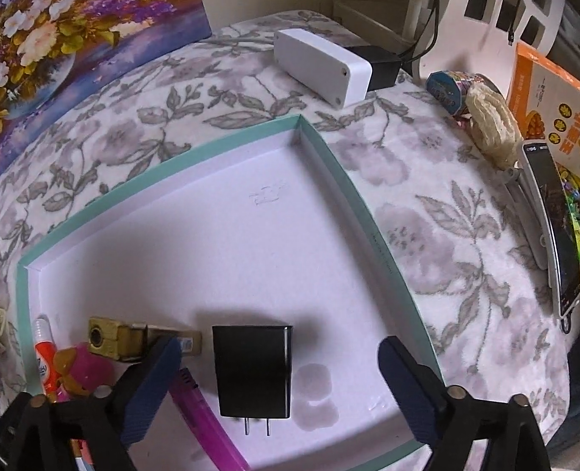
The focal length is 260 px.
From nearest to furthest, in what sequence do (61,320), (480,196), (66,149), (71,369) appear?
(71,369) < (61,320) < (480,196) < (66,149)

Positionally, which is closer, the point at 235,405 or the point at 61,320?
the point at 235,405

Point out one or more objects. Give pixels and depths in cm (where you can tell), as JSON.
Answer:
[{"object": "white box", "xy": [321, 65], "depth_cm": 20.0}, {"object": "bear toy", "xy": [79, 367], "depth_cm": 10.5}, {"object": "phone", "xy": [556, 228]}, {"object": "teal-rimmed white tray", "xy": [361, 203], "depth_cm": 15.1}, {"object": "black charger plug", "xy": [252, 372], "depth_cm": 11.5}, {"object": "flower painting", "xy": [39, 59]}]

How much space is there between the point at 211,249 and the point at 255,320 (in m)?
0.056

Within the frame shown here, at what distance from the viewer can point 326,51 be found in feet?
0.619

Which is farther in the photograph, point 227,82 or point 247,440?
point 227,82

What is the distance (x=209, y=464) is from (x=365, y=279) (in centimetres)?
16.3

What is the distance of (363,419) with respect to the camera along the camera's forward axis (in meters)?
0.127

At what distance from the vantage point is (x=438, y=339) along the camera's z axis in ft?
0.478

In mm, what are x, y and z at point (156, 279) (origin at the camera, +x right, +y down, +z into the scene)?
(-93, 29, 163)

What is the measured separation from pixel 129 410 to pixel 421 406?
9.0 centimetres

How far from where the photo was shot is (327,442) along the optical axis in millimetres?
122

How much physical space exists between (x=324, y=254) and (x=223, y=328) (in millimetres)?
79

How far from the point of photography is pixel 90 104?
261 millimetres

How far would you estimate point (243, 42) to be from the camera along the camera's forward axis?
0.930 ft

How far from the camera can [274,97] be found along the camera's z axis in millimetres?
230

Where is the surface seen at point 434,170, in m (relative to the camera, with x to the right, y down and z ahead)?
(0.124, -0.059, 0.196)

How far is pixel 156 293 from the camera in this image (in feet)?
0.522
